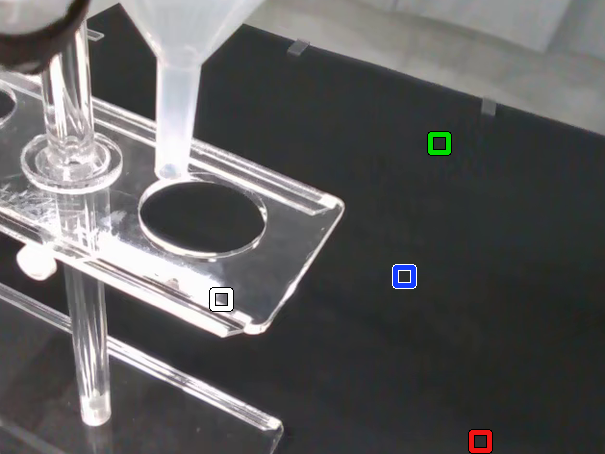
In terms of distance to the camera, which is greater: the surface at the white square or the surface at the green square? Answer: The surface at the green square.
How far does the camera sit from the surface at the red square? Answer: 0.374 m.
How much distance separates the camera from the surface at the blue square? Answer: 0.475 m.
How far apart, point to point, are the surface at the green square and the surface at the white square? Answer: 0.506 m.
